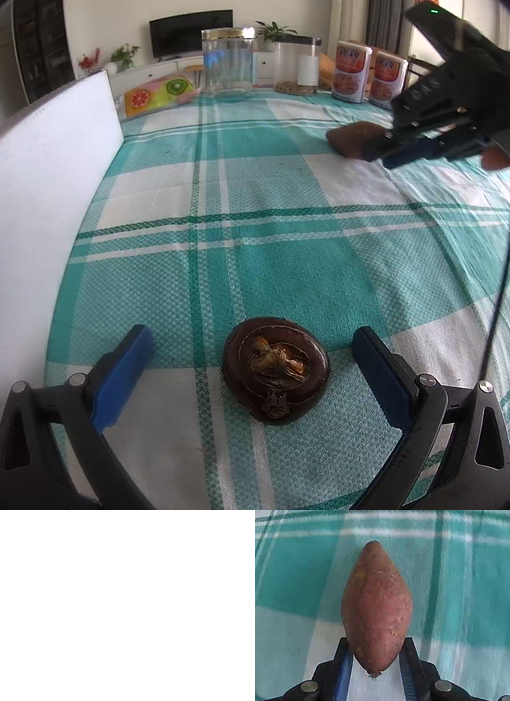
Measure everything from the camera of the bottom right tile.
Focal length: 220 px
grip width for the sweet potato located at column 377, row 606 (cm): 4.2
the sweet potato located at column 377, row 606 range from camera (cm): 11.5
